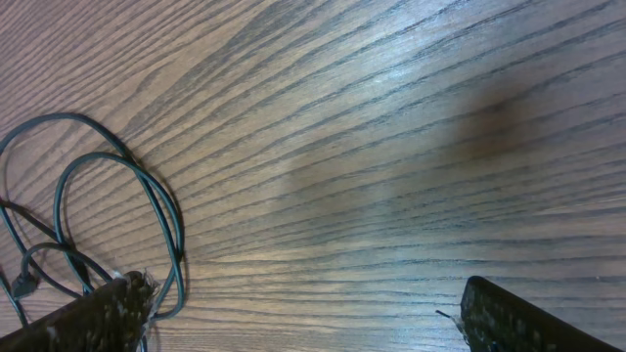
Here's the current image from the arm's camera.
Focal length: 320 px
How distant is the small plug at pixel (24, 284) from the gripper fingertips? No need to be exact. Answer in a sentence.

Distance is 353 mm.

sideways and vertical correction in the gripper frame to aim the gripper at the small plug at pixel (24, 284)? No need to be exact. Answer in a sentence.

It's 277 mm left and 151 mm down.

